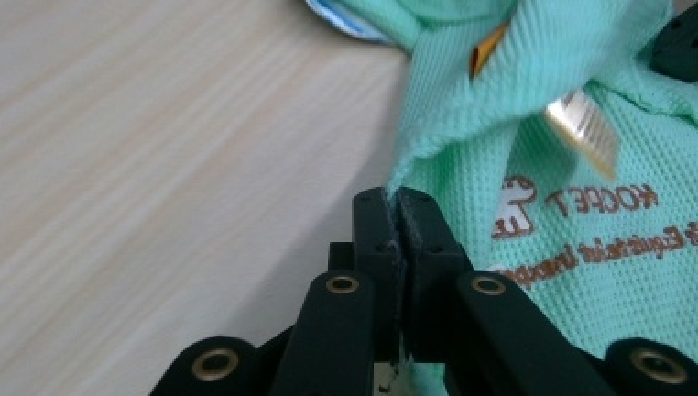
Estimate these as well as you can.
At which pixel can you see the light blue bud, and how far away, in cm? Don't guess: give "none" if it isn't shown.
none
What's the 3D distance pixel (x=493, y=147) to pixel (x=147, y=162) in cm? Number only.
12.0
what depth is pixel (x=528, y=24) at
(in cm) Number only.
10.3
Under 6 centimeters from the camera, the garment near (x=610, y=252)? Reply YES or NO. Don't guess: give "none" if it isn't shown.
NO
